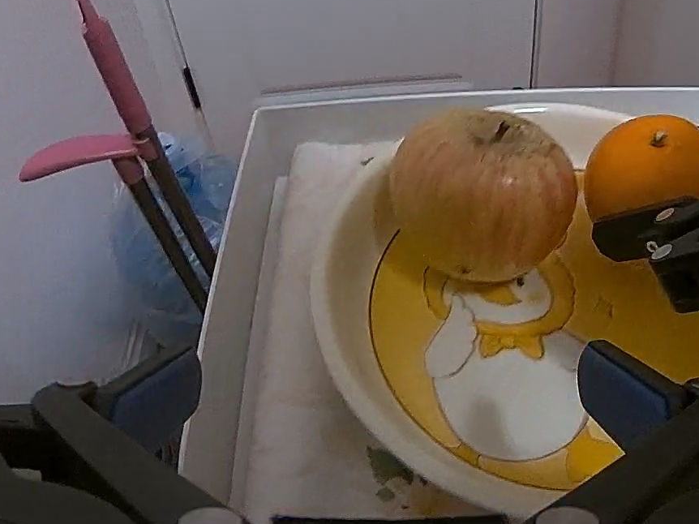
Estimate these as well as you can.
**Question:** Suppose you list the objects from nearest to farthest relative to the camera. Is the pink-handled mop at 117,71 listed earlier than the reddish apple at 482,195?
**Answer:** No

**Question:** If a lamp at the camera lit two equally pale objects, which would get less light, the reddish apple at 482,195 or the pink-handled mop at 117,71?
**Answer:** The pink-handled mop

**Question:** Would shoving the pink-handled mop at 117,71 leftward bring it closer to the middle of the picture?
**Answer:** No

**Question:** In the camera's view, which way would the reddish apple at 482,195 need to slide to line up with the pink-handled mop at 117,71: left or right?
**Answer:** Left

